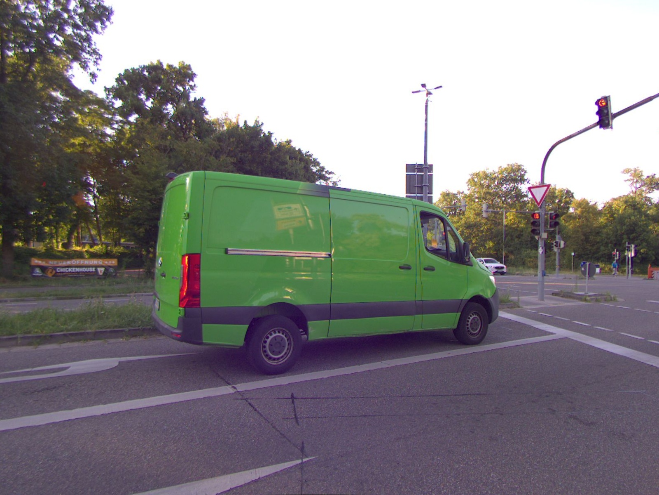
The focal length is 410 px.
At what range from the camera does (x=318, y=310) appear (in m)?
5.25

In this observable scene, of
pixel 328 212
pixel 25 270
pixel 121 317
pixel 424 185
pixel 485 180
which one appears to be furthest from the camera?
pixel 485 180

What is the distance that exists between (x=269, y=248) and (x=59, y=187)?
2097cm

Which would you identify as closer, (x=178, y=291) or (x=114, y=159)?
(x=178, y=291)

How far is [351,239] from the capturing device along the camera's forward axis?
5.55m

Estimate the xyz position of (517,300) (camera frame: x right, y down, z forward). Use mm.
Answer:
(6099, 1667, 13362)

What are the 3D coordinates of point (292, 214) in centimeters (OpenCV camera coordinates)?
(-48, -40, 512)

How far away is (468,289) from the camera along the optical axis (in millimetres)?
6769

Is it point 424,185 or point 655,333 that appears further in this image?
point 424,185

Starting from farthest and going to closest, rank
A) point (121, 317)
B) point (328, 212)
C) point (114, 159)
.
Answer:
point (114, 159) → point (121, 317) → point (328, 212)

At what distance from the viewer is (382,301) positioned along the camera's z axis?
5.86 metres

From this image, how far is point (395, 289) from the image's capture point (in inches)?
234

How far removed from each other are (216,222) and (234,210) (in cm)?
26

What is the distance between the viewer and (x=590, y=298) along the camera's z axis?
14.8m

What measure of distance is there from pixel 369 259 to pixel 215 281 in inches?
86.7

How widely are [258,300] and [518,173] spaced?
8166 cm

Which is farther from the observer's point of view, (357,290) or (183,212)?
(357,290)

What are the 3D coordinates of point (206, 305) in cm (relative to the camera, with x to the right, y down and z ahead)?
(-137, 62, 447)

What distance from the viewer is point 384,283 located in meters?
5.82

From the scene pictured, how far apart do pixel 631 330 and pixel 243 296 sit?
26.2 ft

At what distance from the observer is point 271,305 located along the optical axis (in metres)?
5.13

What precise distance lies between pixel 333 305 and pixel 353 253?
0.75 metres

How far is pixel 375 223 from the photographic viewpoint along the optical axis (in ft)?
19.1
